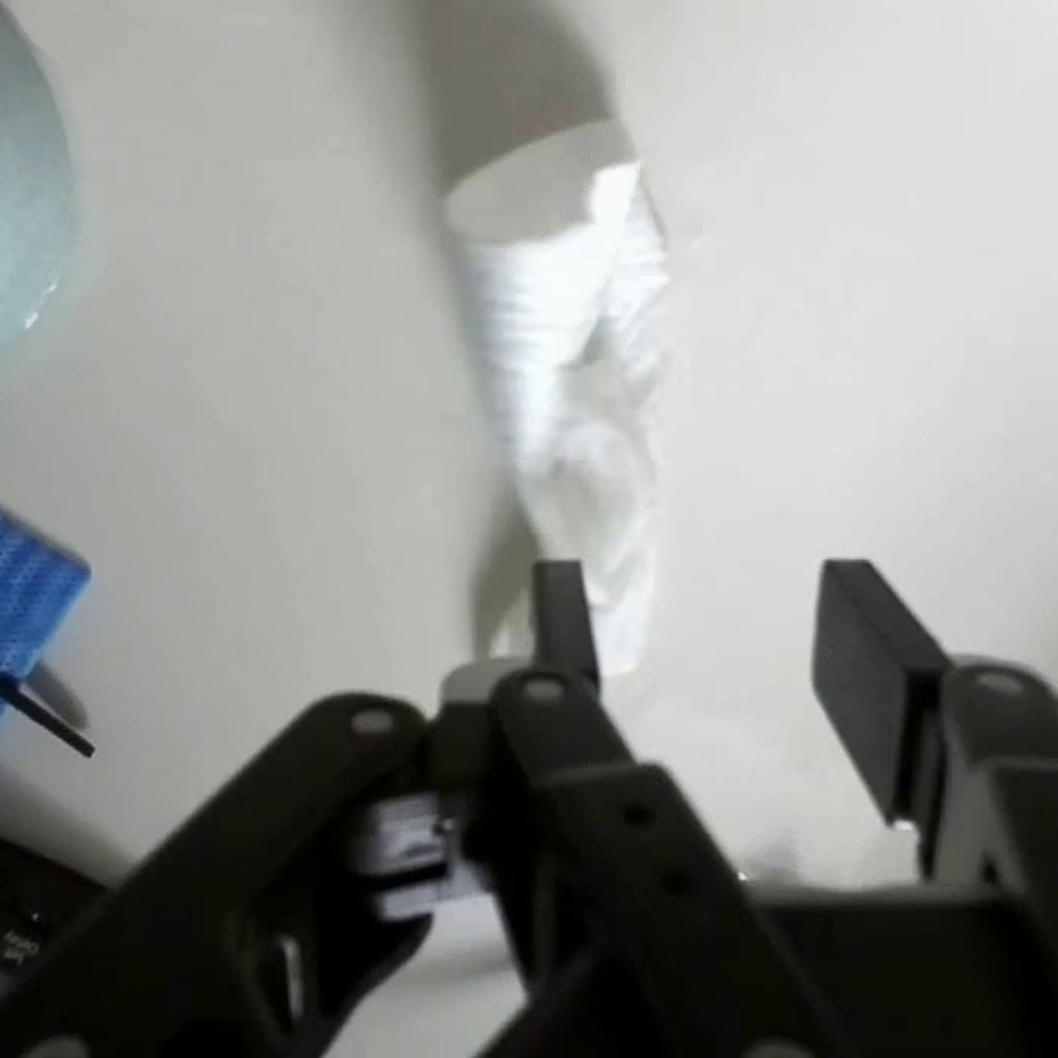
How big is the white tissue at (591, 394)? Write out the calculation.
Physical size ≈ 11.7 cm
Edge pixels: (535, 142), (646, 638)
Size in the image = sqrt((646 - 535)^2 + (638 - 142)^2) = 508 px
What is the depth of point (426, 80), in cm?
23.5
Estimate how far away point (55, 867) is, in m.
0.292
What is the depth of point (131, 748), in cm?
28.5
